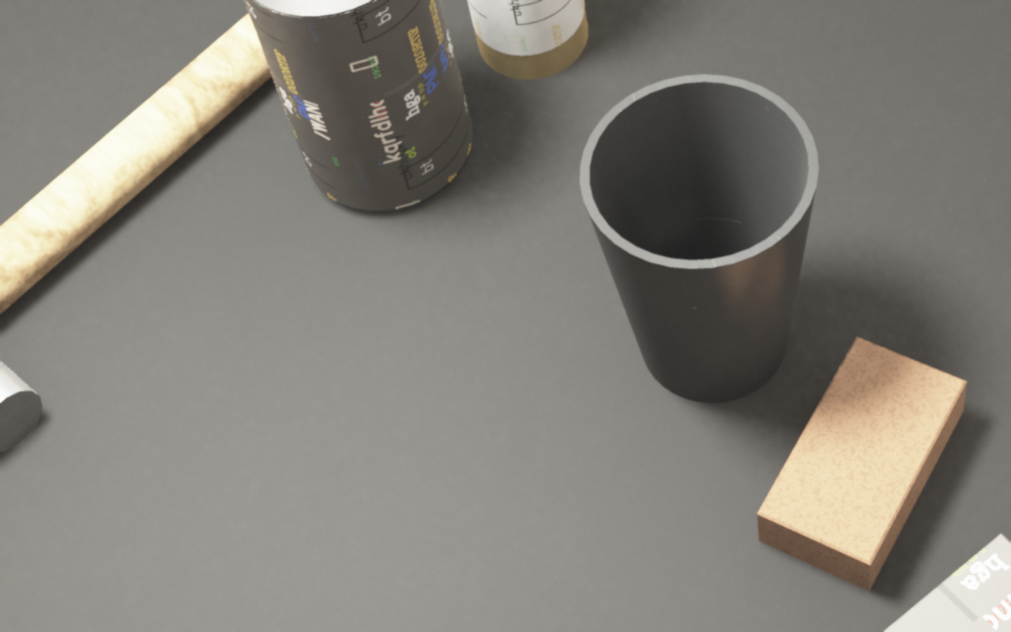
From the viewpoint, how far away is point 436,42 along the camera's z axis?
2.274ft

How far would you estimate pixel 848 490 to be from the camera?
2.096 feet

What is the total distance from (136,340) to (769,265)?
25.5cm

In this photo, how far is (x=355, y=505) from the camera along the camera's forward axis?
686mm

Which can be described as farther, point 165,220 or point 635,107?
point 165,220

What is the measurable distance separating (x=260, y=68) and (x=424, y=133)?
9.4 cm

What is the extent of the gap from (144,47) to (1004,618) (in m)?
0.418

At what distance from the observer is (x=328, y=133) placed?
0.707 m

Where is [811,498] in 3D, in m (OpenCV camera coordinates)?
(0.099, 0.059, 0.639)

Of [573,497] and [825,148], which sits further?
[825,148]

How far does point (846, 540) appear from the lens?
0.630 meters

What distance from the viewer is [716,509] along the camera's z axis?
0.666 metres

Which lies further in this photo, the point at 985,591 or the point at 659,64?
the point at 659,64

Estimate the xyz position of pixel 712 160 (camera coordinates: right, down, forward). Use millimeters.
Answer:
(69, -52, 660)

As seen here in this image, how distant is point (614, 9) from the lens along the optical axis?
78.7cm

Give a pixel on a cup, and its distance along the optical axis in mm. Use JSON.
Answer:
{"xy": [704, 203], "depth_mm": 677}

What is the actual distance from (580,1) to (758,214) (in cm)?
13.6

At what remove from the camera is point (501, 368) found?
2.319 ft
